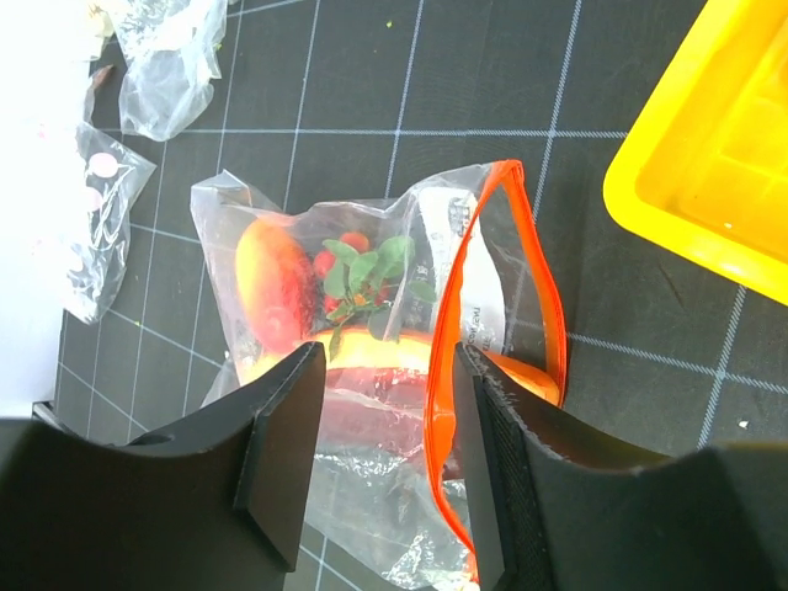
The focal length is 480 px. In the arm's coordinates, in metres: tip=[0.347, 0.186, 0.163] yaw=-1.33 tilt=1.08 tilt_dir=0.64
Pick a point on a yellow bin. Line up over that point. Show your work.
Yellow bin: at (696, 181)
Going straight down, the gripper lands at: (547, 344)
Offset right in the picture ≈ 0.074 m
Offset up in the picture ≈ 0.076 m
Picture right, in the arm's axes = (cos(yaw), sin(yaw)) = (cos(-1.33), sin(-1.33)) = (0.238, -0.971)
Picture up, in the arm's axes = (-sin(yaw), cos(yaw)) = (0.971, 0.238)
Move = offset right × picture right + offset up × picture up = 0.074 × (0.238, -0.971) + 0.076 × (0.971, 0.238) = (0.091, -0.054) m
Goal = tip + move = (0.347, 0.186) + (0.091, -0.054) = (0.438, 0.132) m
Length of the move = √(0.091² + (-0.054)²) = 0.106 m
Lined up to begin with (within 0.02 m)? 0.106 ≥ 0.02, so no
